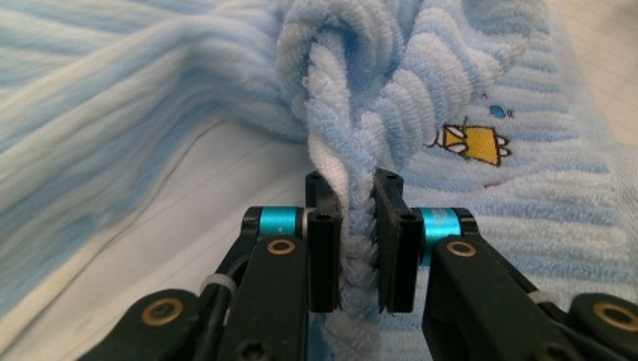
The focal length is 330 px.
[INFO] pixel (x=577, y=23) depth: 211 mm
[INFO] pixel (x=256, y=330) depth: 48 mm
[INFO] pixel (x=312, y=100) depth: 100 mm
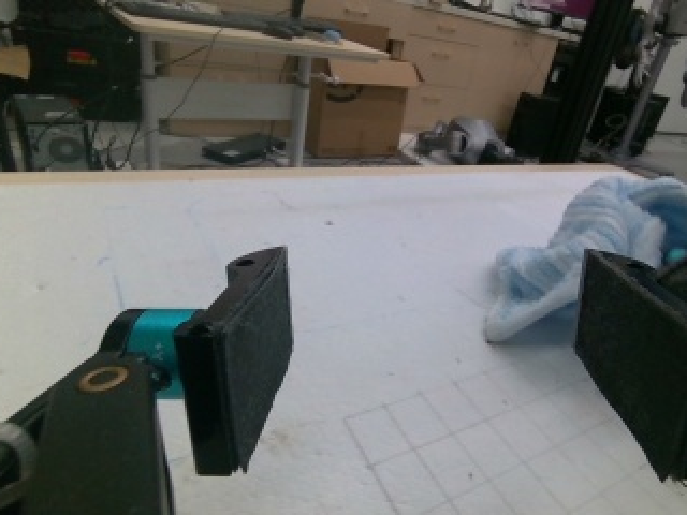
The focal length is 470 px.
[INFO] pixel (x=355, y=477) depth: 171 mm
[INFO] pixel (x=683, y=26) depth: 2858 mm
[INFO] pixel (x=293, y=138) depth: 2052 mm
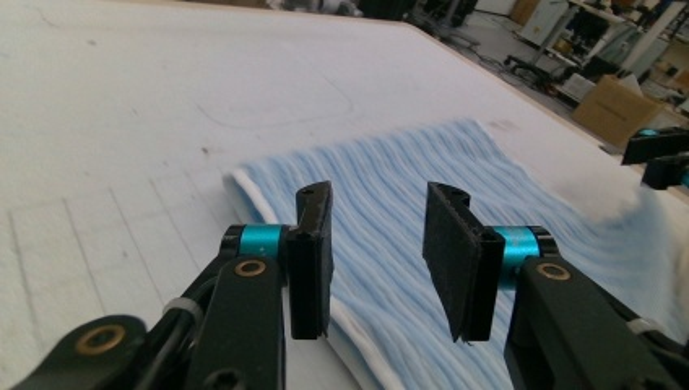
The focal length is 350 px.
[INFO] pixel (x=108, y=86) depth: 246 mm
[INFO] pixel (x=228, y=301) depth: 60 mm
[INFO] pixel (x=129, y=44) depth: 297 mm
